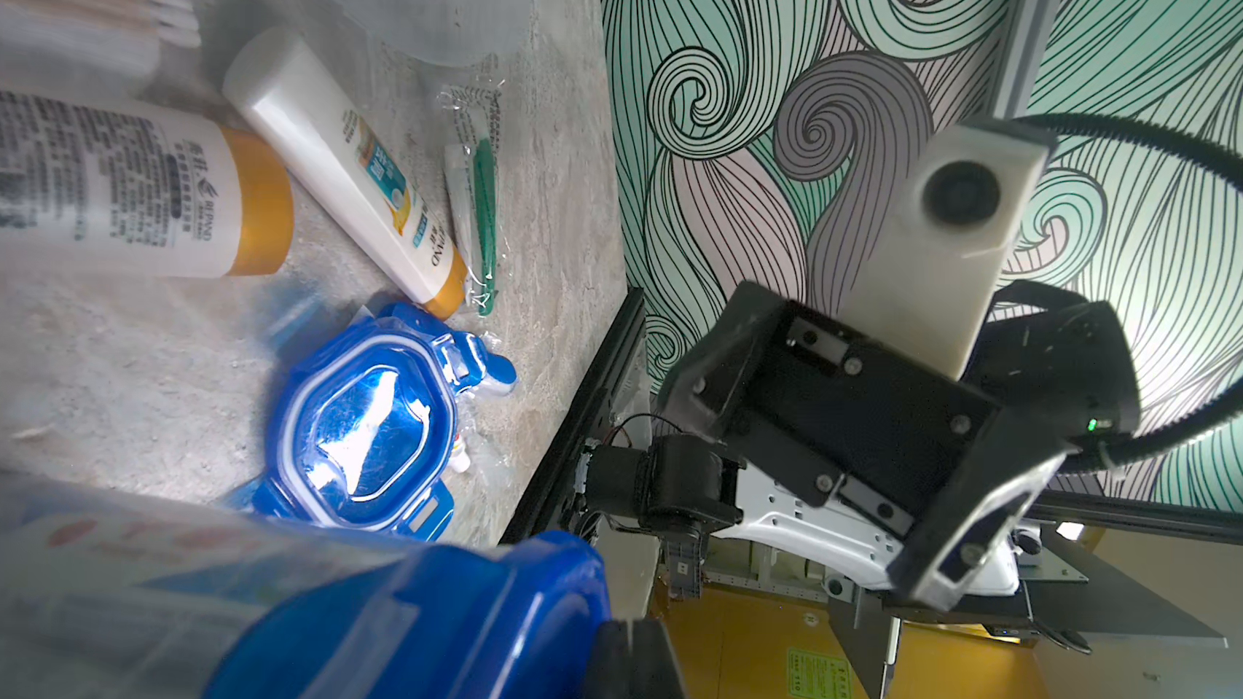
<question>distance camera the white gold-capped bottle located at column 124, row 184
[inches] A rough figure will do.</question>
<answer>The camera sees the white gold-capped bottle located at column 124, row 184 at a depth of 4 inches.</answer>
<question>How far would I have to move to get from the white gold-tipped tube located at column 343, row 162 to the white gold-capped bottle located at column 124, row 184 in a straight line (inches)? A rough figure will do.</question>
<answer>The vector from the white gold-tipped tube located at column 343, row 162 to the white gold-capped bottle located at column 124, row 184 has a length of 3 inches.</answer>
<question>Before I pick it up, is the white gold-tipped tube located at column 343, row 162 wider than 2 inches? Yes or no?</question>
<answer>No</answer>
<question>please estimate depth for the white gold-tipped tube located at column 343, row 162
[inches] A rough figure will do.</question>
<answer>The white gold-tipped tube located at column 343, row 162 lies at roughly 7 inches from the camera.</answer>
